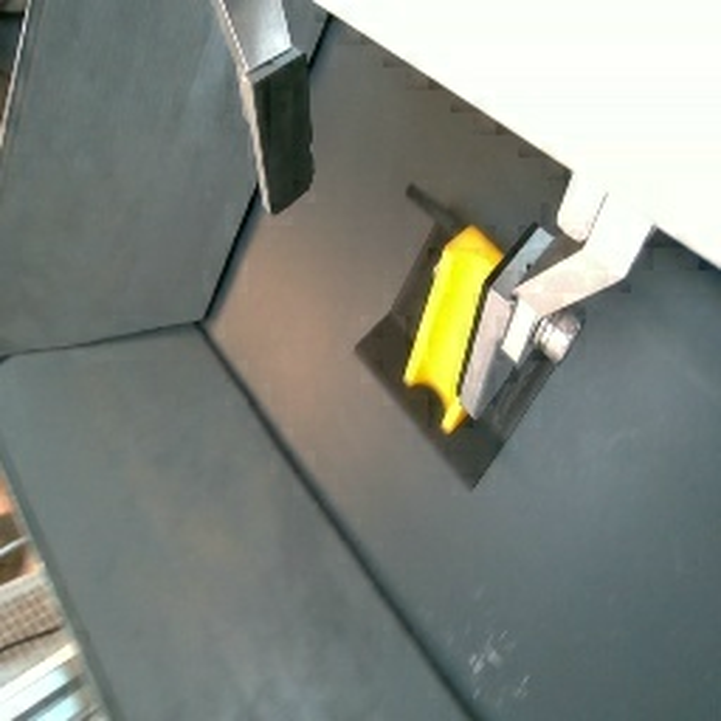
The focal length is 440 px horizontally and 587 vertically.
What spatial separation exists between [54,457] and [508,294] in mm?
453

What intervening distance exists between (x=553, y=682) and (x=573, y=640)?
3.0 centimetres

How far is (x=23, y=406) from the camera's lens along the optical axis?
0.437m

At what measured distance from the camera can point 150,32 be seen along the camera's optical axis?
14.58 inches

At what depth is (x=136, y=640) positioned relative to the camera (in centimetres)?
35.9

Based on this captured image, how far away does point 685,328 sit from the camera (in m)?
0.273

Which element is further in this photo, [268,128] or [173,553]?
[173,553]

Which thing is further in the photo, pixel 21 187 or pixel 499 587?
pixel 21 187

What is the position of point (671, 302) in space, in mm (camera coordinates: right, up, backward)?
(203, 27, -276)

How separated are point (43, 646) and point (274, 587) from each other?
3.077 feet

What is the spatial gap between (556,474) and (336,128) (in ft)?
0.918

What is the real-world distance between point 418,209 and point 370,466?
16.9 cm

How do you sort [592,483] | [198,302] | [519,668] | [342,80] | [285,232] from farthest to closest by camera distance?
[198,302]
[285,232]
[342,80]
[519,668]
[592,483]

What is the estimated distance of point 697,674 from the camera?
27.8 cm

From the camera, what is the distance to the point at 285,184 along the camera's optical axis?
0.500 feet

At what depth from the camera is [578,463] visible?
30.6 cm

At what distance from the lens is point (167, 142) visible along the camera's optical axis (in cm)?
40.2

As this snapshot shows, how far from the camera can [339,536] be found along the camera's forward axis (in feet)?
1.300

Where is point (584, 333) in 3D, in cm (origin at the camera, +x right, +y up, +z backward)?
(16.0, 1.4, -30.1)

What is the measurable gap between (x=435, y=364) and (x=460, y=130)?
0.452 ft

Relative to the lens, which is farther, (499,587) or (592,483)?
(499,587)

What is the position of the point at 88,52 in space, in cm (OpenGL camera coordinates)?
(-22.5, 19.8, -37.2)

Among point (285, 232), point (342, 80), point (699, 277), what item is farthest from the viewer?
point (285, 232)
